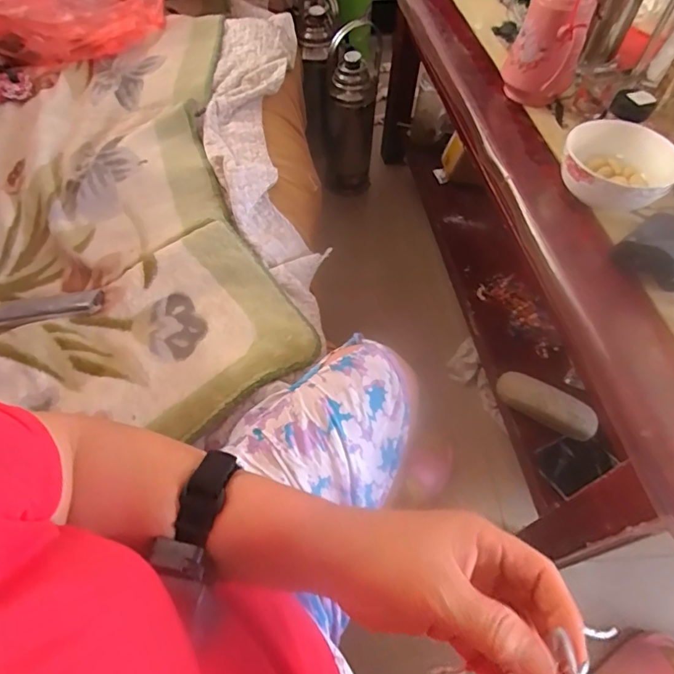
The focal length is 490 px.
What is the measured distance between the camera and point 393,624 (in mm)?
280

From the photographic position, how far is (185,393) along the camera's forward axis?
0.563 metres

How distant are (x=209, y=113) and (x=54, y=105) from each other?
0.295 m

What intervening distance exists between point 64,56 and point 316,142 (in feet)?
2.135

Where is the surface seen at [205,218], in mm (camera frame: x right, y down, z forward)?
(-189, -170, 679)

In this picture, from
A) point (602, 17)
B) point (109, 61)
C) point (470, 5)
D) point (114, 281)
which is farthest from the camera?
point (470, 5)

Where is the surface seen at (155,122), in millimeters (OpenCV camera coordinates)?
(-296, -349, 750)

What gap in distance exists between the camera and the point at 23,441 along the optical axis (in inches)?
10.60

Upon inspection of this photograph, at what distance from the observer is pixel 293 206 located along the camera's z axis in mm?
774

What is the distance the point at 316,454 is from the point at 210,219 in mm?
369

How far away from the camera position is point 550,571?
281mm

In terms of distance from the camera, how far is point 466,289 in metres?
1.017

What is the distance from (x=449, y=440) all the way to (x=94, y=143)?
0.839 meters

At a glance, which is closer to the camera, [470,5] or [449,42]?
[449,42]

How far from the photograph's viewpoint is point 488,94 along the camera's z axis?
2.597 feet

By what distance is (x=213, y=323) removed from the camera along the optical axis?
2.003 feet

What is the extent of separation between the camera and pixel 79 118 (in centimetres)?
79.1

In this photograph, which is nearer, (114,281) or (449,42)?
(114,281)

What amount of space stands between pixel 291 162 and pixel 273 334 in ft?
1.070

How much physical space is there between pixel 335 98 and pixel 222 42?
31.5 centimetres

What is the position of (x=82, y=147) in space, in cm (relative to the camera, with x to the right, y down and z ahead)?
(-41.5, -30.8, 74.8)

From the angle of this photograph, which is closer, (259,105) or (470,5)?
(259,105)

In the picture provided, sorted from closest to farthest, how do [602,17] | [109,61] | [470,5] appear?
[602,17] < [109,61] < [470,5]
